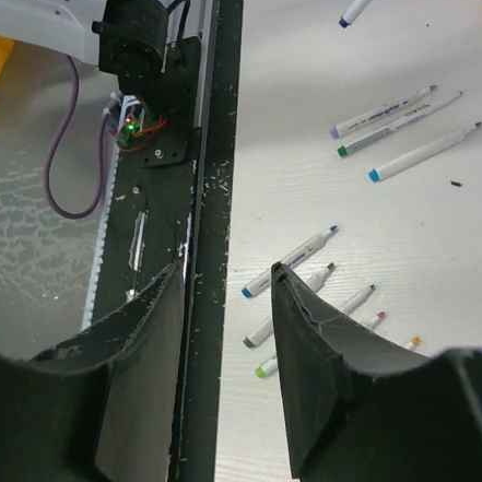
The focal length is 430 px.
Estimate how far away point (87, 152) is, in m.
0.59
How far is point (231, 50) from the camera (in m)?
0.57
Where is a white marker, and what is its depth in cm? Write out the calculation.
Location: (409, 100)
Edges: (330, 135), (436, 88)
Size in pixels = sqrt((436 - 330)^2 + (135 - 88)^2) = 116 px
Physical size: about 11.4 cm
Depth = focal length * physical size / size in pixels = 430 * 11.4 / 116 = 42.3 cm
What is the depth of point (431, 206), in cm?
38.9
